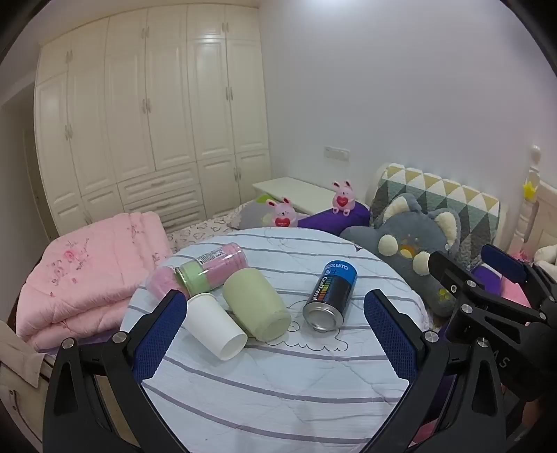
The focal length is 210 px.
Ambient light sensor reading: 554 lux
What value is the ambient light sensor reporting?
The ambient light sensor is reporting 554 lux.
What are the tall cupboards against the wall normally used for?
They are normally used for storing things such as clothes and bedding.
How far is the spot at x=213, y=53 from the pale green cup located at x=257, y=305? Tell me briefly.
~220.6 centimeters
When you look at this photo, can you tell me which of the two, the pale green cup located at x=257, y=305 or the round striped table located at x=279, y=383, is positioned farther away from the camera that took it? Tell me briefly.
The pale green cup is the farther one.
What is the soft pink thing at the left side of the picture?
It is a pink quilt or blanket.
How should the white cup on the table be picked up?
Grip it gently around its side so that it doesn't get crushed.
